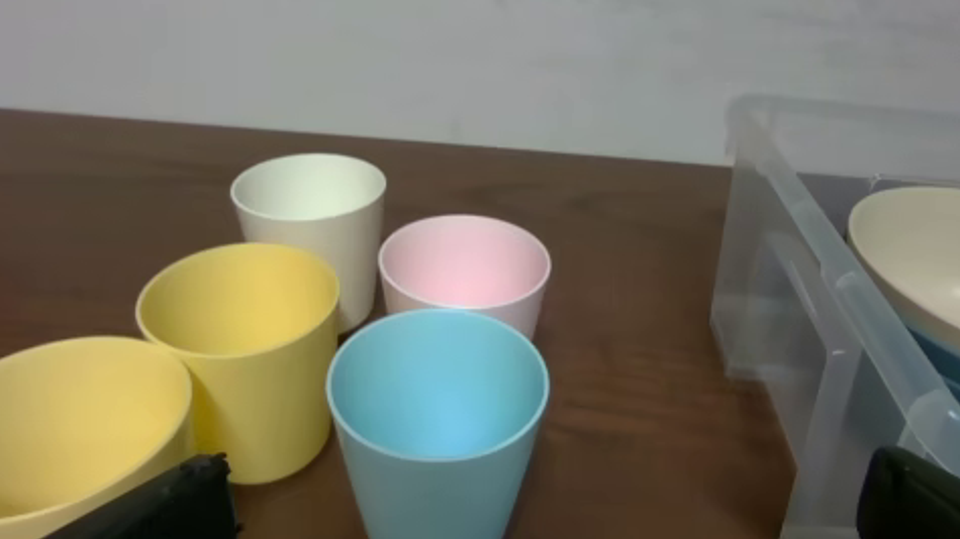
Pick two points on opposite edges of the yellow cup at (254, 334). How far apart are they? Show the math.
Real size ≈ 10.1 cm
Edges: (213, 249), (313, 456)
Apparent size = √((313 − 213)² + (456 − 249)²) = 230 px
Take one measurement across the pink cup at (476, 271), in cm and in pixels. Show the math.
Real size ≈ 7.6 cm
Edges: (381, 254), (544, 283)
Apparent size = √((544 − 381)² + (283 − 254)²) = 166 px
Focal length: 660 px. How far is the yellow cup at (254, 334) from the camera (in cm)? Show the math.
Depth = focal length × real size / apparent size = 660 × 10.1 / 230 = 29.0 cm
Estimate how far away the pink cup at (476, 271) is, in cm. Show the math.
Depth = focal length × real size / apparent size = 660 × 7.6 / 166 = 30.2 cm
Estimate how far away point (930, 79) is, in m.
0.569
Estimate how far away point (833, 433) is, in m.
0.235
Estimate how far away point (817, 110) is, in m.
0.362
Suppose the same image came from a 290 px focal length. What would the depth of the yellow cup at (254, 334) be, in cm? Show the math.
Depth = focal length × real size / apparent size = 290 × 10.1 / 230 = 12.7 cm
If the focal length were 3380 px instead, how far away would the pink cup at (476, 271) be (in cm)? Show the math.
Depth = focal length × real size / apparent size = 3380 × 7.6 / 166 = 154.7 cm
